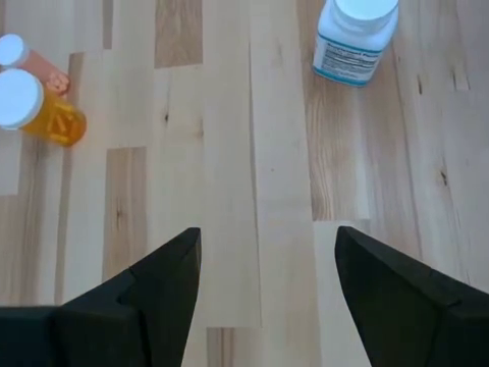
Question: If the image were rotated by 180 degrees, would the white cap located at (x=12, y=102) lie to the left or right of the bottle located at (x=359, y=21)? Return JSON.
Answer: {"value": "right"}

Question: Coming at the bottle located at (x=359, y=21) from the side nearest the gripper: is that from the right or left in the image? Return JSON.
Answer: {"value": "left"}

Question: If one sentence says the white cap located at (x=12, y=102) is not left of centre and another says the white cap located at (x=12, y=102) is not right of centre, which sentence is wrong, the first or the second? Return JSON.
Answer: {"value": "the first"}

